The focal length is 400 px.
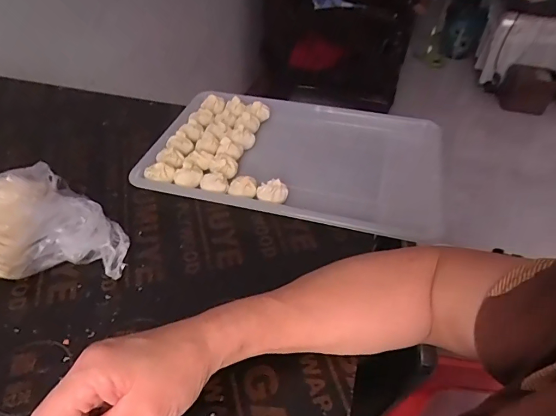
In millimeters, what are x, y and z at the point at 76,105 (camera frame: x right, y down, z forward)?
(-309, -157, 621)

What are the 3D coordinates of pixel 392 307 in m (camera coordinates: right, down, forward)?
(0.091, 0.079, 0.321)

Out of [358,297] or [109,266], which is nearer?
[358,297]

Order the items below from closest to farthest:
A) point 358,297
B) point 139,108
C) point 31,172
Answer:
1. point 358,297
2. point 31,172
3. point 139,108

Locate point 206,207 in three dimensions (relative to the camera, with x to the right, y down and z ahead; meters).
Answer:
(-0.082, -0.001, 0.469)

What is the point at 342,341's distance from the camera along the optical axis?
0.318 meters

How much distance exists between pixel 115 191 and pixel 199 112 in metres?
0.165

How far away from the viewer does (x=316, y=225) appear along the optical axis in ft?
1.453

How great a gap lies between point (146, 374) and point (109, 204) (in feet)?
0.911

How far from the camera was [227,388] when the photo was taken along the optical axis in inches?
12.87

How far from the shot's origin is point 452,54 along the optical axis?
6.180 ft

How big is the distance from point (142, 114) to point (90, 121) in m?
0.076

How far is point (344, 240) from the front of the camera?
43.6 cm

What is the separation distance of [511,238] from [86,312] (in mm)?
1544

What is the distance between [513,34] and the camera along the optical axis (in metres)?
1.588

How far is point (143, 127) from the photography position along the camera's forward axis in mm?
589

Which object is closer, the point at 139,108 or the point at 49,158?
the point at 49,158

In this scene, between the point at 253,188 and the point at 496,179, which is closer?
the point at 253,188

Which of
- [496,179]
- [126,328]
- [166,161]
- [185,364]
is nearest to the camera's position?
[185,364]

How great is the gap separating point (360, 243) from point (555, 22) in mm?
1538

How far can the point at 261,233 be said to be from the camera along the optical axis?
0.456m

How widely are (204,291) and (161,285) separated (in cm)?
4.4

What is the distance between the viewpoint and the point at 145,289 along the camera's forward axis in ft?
1.294
